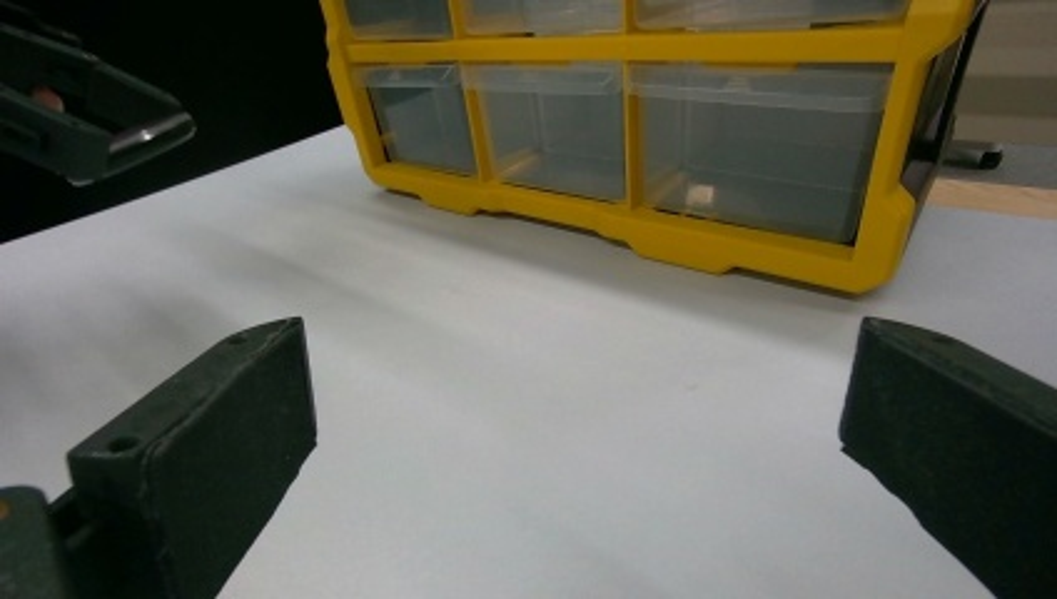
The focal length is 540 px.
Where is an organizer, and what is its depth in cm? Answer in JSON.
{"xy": [714, 131], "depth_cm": 27.2}
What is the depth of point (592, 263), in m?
0.32
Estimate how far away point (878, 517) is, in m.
0.17
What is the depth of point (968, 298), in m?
0.25
